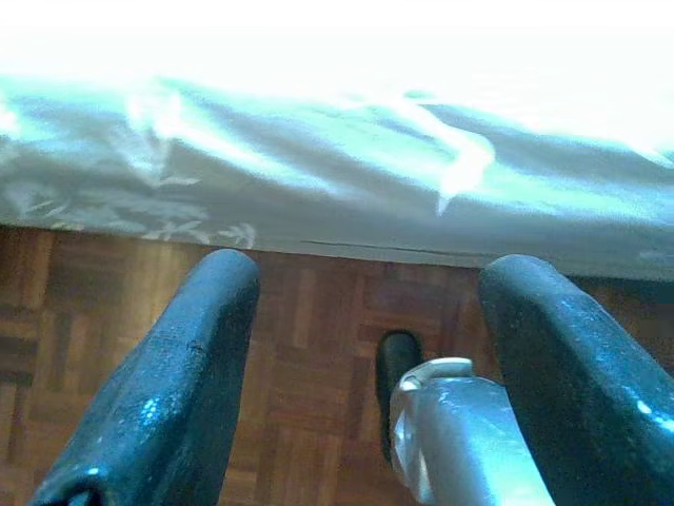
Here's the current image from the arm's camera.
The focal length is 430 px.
Prompt: How far away from the viewer does the wood floor near x=315, y=317 sit in cm? Digits only.
Response: 66.3

Prompt: Does pixel x=373, y=489 lie beyond 29 cm of the camera?
Response: Yes.

Prompt: Is pixel x=228, y=23 more distant from the camera than 40 cm?
Response: No.

Prompt: Tell me how far into the scene pixel x=572, y=290 sits, measured from the camera. (in cm) Digits only.
Response: 7.9

